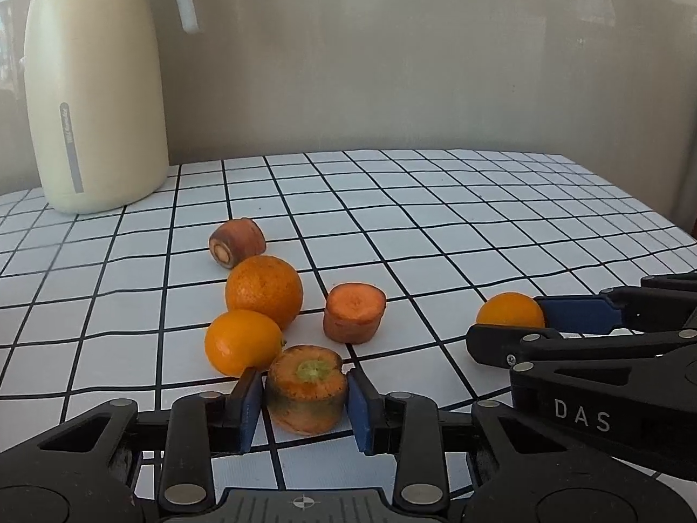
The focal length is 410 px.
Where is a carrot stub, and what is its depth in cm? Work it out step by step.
Location: (353, 306)
Edges: (349, 343), (360, 283)
Apparent size = √((360 - 349)² + (343 - 283)²) = 61 px
Actual size ≈ 3.0 cm
Depth = focal length × actual size / apparent size = 410 × 3.0 / 61 = 20.2 cm
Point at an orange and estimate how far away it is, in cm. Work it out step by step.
Location: (264, 284)
Edges: (229, 274), (302, 301)
Apparent size = √((302 - 229)² + (301 - 274)²) = 78 px
Actual size ≈ 3.8 cm
Depth = focal length × actual size / apparent size = 410 × 3.8 / 78 = 20.0 cm
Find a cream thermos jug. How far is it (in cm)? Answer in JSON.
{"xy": [93, 67], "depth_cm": 26.0}
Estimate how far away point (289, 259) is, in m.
0.267
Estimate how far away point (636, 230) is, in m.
0.328
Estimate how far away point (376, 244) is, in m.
0.284
